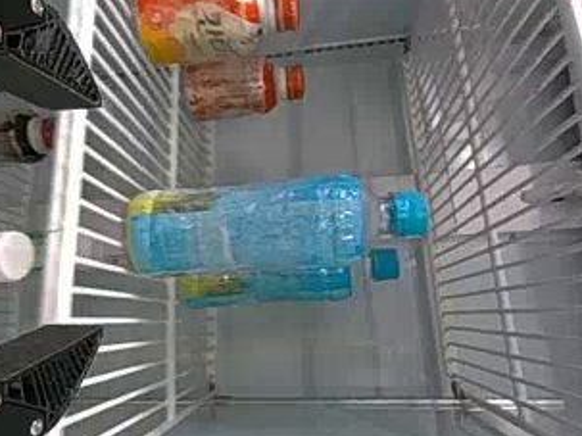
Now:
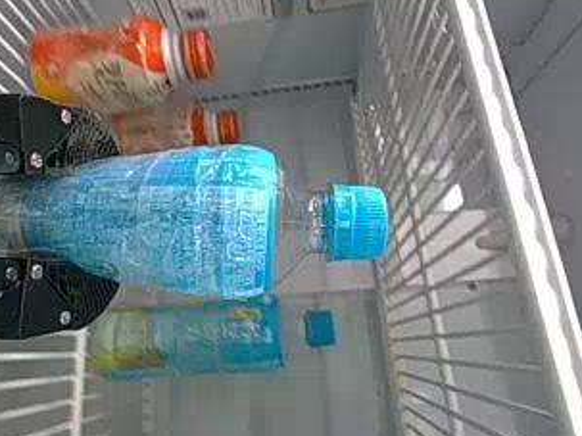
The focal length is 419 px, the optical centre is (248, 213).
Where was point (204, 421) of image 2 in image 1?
[260, 354]
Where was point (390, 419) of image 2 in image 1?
[432, 355]
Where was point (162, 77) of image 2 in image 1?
[257, 27]
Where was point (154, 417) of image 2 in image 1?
[215, 349]
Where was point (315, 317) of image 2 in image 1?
[381, 255]
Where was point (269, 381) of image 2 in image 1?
[320, 320]
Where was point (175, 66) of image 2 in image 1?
[268, 16]
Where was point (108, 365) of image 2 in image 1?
[193, 292]
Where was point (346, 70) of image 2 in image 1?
[400, 28]
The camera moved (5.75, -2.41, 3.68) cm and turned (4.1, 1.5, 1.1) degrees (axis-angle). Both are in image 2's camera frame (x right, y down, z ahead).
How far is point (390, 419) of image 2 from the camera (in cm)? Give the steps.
In image 1: (432, 355)
Lens distortion: small
Corrected for the turn = (432, 355) rotated by (-4.1, -1.5, -1.1) degrees = (427, 384)
Disparity in x = 427 - 390 = 37 px
Pixels from centre = 427 - 248 = 179 px
Depth = (focal length × move right - pixels from centre × move ahead) / disparity = (419 × 5.75 - 179 × 3.68) / 37 = (2409.25 - 658.72) / 37 = 1750.53 / 37 = 47.3 cm
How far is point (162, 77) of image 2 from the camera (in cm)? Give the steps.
In image 1: (257, 27)
Lens distortion: small
Corrected for the turn = (257, 27) rotated by (-4.1, -1.5, -1.1) degrees = (243, 62)
Disparity in x = 243 - 162 = 81 px
Pixels from centre = 243 - 248 = -5 px
Depth = (focal length × move right - pixels from centre × move ahead) / disparity = (419 × 5.75 - (-5) × 3.68) / 81 = (2409.25 - (-18.4)) / 81 = 2427.65 / 81 = 30.0 cm
